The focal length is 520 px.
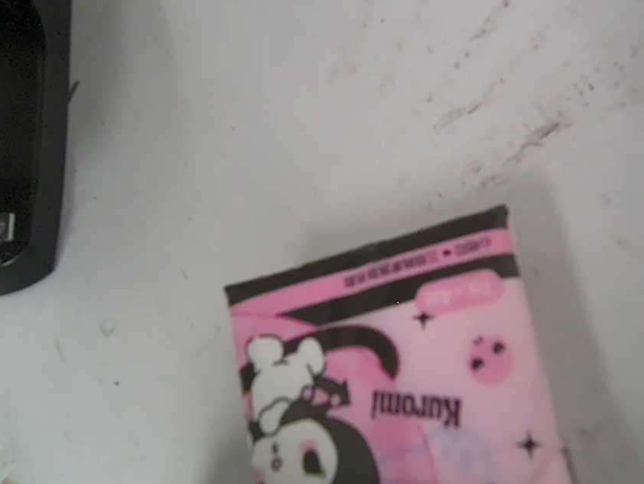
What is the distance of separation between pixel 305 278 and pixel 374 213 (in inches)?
1.34

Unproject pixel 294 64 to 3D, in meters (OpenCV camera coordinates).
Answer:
(-0.006, -0.042, 0.133)

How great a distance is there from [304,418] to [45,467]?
0.071m

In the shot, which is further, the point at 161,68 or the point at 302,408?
the point at 161,68

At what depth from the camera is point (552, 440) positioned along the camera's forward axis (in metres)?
0.073

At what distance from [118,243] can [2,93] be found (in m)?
0.045

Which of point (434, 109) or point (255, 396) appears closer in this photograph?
point (255, 396)

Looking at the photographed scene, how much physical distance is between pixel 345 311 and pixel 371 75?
0.213 feet

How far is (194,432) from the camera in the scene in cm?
11.4

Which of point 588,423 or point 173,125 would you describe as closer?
point 588,423

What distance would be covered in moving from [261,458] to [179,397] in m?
0.039

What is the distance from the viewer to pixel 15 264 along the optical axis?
0.125 m

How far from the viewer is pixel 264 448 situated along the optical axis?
3.30 inches

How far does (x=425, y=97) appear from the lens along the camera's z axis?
123mm

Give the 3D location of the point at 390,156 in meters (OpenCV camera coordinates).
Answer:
(0.017, -0.019, 0.121)

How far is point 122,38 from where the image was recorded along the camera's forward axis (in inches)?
5.78

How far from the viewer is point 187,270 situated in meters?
0.124

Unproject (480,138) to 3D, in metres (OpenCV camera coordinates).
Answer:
(0.037, -0.022, 0.117)

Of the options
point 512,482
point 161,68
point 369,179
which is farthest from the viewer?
point 161,68

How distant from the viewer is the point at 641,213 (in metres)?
0.105

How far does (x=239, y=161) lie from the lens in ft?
0.424

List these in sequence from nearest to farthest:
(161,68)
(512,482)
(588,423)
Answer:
(512,482), (588,423), (161,68)

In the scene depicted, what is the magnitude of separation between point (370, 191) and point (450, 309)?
0.145 ft
